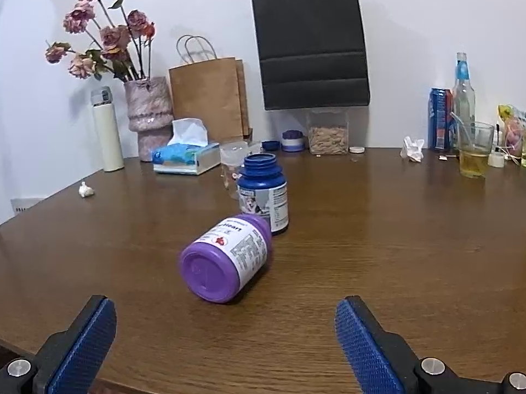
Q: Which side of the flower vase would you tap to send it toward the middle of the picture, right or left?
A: Left
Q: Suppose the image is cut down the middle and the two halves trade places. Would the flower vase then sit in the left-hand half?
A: No
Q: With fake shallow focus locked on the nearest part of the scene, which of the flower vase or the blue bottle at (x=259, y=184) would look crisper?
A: The blue bottle
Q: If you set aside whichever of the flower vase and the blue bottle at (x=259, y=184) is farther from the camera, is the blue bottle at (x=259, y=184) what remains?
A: Yes
